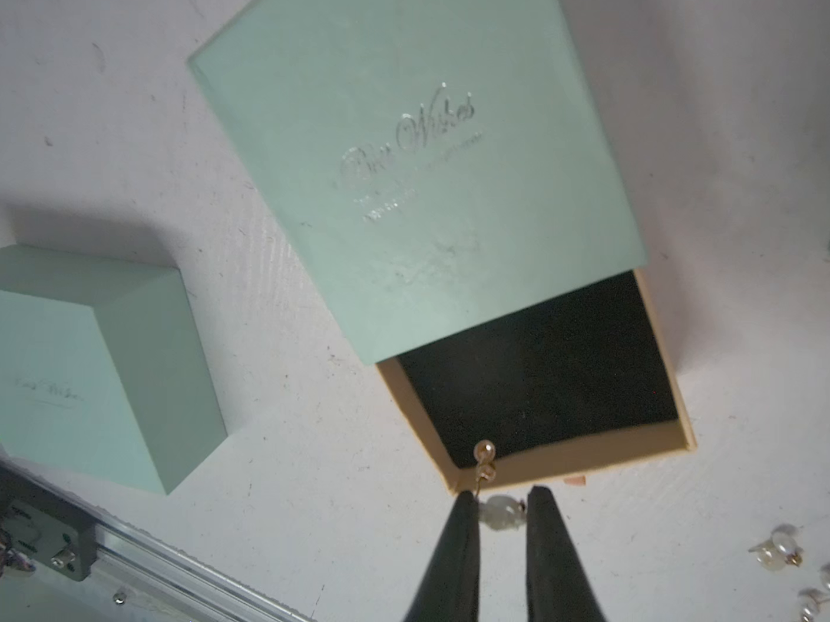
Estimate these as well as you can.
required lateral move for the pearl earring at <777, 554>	right
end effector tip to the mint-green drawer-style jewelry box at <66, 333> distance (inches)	7.0
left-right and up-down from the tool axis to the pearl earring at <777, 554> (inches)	right: 4.9; down: 3.2
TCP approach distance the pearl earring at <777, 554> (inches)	1.5
